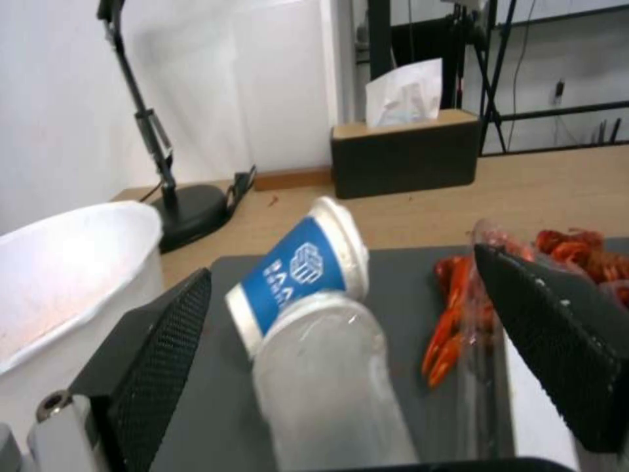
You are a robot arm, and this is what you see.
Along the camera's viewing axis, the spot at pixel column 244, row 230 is 49.8 centimeters out.
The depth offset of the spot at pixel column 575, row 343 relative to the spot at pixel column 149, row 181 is -62.0 centimeters.
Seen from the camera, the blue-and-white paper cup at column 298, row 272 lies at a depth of 27.1 centimeters.
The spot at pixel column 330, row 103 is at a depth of 55.6 centimeters.
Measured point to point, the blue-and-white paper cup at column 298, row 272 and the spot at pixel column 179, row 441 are 13.4 centimeters apart.
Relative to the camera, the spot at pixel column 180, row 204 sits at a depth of 53.6 centimeters.
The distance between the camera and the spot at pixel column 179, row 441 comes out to 24.5 centimeters.
